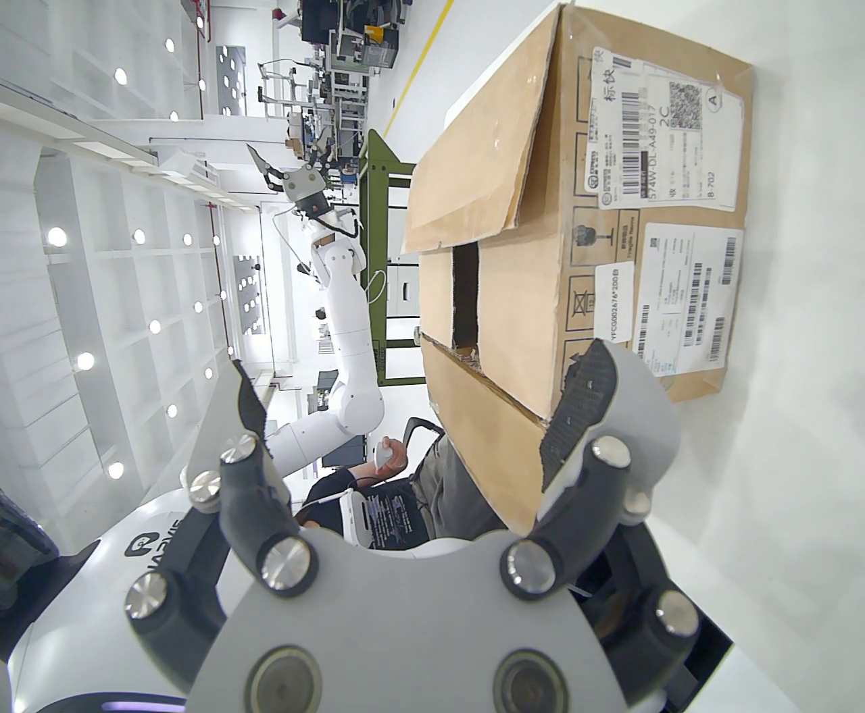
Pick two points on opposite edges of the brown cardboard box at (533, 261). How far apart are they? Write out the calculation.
True span ≈ 40.2 cm
Edges: (434, 402), (689, 42)
Span in pixels = √((689 − 434)² + (402 − 42)²) = 441 px
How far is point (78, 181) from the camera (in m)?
3.88
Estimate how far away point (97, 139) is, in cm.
373.1
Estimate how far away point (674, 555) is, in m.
0.28
